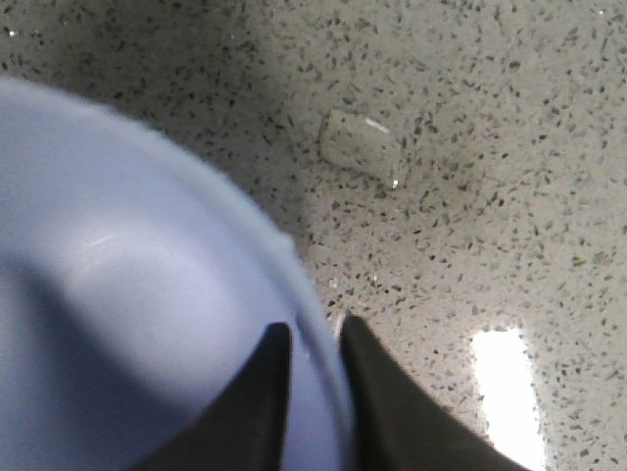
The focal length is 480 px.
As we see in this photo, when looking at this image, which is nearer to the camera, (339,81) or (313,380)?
(313,380)

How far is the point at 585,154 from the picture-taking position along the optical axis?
0.504 ft

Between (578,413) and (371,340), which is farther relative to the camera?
(578,413)

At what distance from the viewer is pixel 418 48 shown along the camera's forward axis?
15.3cm

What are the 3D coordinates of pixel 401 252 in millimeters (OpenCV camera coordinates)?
(28, 9, 161)

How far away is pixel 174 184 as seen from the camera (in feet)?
0.456

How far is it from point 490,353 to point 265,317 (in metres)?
0.078

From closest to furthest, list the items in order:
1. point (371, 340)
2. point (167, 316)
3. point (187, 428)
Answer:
point (187, 428) < point (371, 340) < point (167, 316)

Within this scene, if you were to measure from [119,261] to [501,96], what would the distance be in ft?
0.431

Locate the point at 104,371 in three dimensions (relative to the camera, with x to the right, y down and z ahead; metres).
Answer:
(-0.068, 0.046, 0.154)

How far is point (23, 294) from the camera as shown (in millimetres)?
153

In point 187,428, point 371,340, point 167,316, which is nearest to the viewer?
point 187,428

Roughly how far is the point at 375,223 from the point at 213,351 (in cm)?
6.7

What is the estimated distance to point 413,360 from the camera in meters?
0.165

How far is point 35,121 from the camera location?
0.426 feet

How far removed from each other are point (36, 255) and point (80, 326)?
26 mm

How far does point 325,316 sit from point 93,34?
12.0 cm

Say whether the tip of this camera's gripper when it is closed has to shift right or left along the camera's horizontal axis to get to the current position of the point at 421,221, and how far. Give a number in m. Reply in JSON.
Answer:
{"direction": "right", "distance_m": 0.034}

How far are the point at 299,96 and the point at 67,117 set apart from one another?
6.8 centimetres

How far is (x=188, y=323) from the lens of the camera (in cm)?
15.1

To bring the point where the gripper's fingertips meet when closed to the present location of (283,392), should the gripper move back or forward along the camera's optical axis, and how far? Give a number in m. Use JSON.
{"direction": "back", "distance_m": 0.027}

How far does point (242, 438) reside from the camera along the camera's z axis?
0.069 m

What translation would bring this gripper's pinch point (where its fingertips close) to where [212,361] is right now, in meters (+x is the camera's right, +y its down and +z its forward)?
(-0.034, 0.011, 0.033)

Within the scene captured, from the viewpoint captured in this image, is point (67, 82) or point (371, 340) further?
point (67, 82)

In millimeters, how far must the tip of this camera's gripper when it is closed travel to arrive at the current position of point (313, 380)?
6

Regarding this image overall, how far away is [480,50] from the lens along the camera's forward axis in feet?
0.498

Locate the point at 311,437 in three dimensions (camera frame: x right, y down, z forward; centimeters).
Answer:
(-0.2, 5.1, 11.7)
